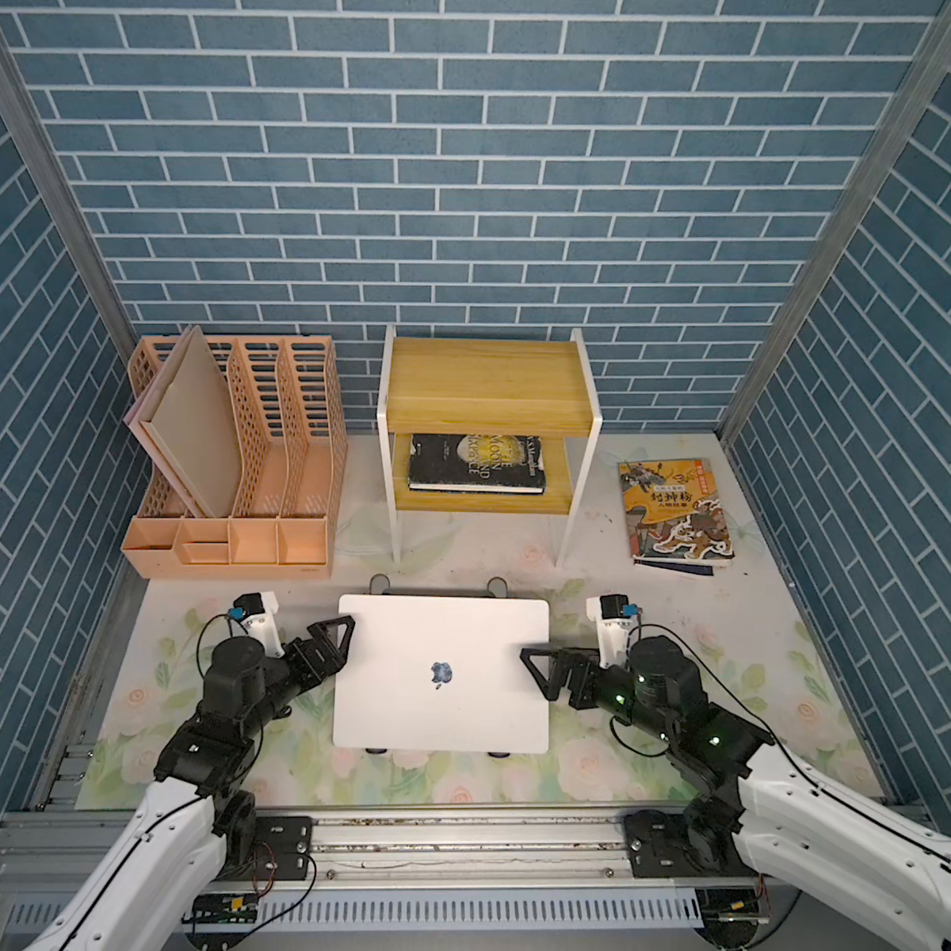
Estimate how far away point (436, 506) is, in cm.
91.9
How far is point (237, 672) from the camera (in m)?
0.617
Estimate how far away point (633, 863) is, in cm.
74.0
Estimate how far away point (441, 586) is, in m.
1.010
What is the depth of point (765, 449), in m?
1.154
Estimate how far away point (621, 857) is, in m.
0.752
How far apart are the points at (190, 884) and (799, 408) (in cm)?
115.6
